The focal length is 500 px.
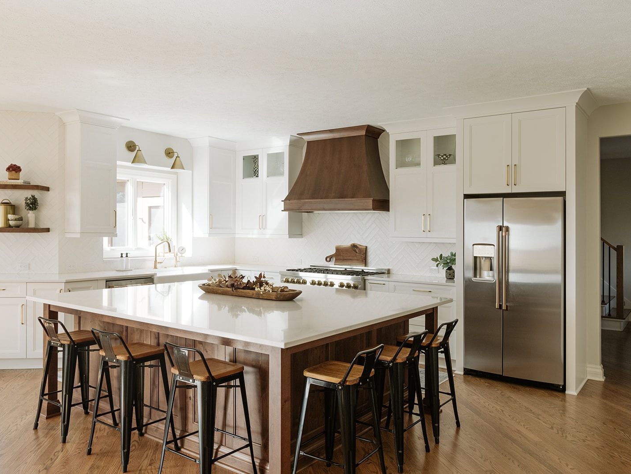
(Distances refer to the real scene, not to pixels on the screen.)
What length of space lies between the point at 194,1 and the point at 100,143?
123 inches

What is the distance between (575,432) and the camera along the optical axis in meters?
3.53

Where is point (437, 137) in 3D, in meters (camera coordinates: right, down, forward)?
(1.32, -1.07, 5.42)

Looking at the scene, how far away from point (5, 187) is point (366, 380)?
436 cm

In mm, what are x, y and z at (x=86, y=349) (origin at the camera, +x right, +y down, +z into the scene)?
(-1559, 767, 3351)

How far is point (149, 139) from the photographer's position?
6165mm

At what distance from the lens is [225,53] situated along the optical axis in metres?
3.41

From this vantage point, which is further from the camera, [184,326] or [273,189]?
[273,189]

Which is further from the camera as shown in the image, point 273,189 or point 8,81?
point 273,189

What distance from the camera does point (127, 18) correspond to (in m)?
2.86

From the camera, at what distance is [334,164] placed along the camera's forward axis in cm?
596

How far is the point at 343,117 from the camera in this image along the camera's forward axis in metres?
5.34

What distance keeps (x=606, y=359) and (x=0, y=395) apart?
19.8ft

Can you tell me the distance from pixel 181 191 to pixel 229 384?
174 inches

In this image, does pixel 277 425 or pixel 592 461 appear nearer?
pixel 277 425

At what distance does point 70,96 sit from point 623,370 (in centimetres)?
605

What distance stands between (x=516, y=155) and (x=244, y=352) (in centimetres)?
316

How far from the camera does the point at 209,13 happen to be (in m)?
2.82

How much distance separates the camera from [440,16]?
2.86 meters

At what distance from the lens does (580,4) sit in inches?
107

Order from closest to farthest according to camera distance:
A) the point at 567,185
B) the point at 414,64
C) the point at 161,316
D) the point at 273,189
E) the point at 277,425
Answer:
the point at 277,425
the point at 161,316
the point at 414,64
the point at 567,185
the point at 273,189

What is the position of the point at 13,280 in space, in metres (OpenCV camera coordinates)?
(-2.94, 0.42, 4.78)

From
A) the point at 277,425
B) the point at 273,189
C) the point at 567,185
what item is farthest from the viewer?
the point at 273,189
